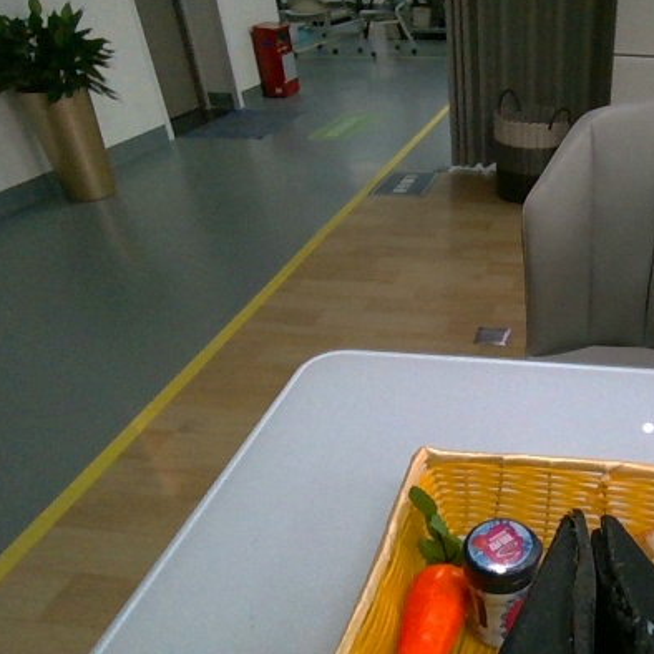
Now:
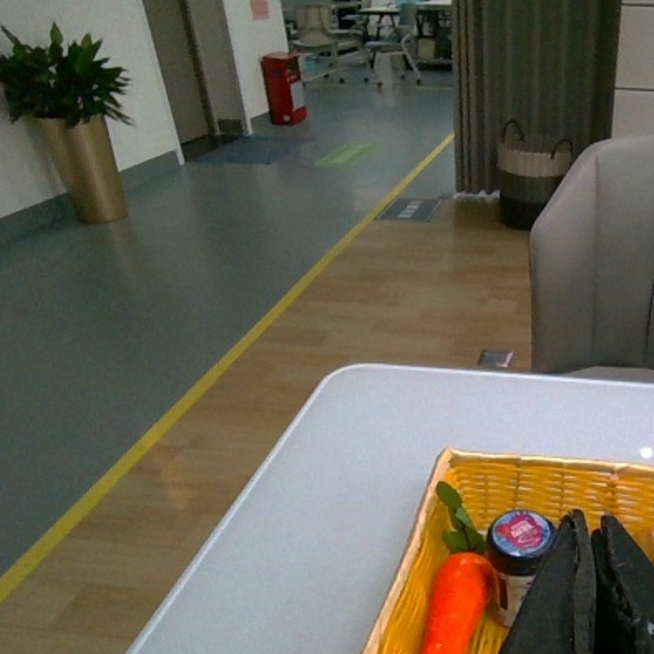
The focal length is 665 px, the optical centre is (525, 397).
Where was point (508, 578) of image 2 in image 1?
[486, 596]
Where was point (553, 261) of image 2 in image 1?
[547, 237]
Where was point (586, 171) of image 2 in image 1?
[581, 142]
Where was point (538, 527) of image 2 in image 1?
[519, 538]
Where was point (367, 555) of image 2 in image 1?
[340, 562]
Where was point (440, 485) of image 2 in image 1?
[413, 490]
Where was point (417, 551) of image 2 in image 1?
[387, 565]
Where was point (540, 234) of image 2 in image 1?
[533, 209]
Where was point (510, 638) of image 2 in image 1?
on the gripper
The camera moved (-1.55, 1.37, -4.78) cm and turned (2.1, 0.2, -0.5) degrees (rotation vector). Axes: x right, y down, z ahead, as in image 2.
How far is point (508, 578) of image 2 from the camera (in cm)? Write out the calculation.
Same point in image 1: (486, 596)
Lens distortion: small
With the camera's turn undone = (486, 596) rotated by (-2.1, -0.2, 0.5) degrees = (481, 623)
Parallax in y = 623 − 578 = 45 px
Pixels from centre = 623 − 397 = 226 px
Depth = (focal length × move down − pixels from centre × move ahead) ÷ parallax = (665 × 1.37 − 226 × (-4.78)) ÷ 45 = (911.05 − (-1080.28)) ÷ 45 = 1991.33 ÷ 45 = 44.3 cm
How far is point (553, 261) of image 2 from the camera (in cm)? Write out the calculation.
Same point in image 1: (547, 237)
Lens distortion: small
With the camera's turn undone = (547, 237) rotated by (-2.1, -0.2, 0.5) degrees = (546, 263)
Parallax in x = 546 − 553 = -7 px, too small to triangulate
Estimated depth ≈ 106.2 cm
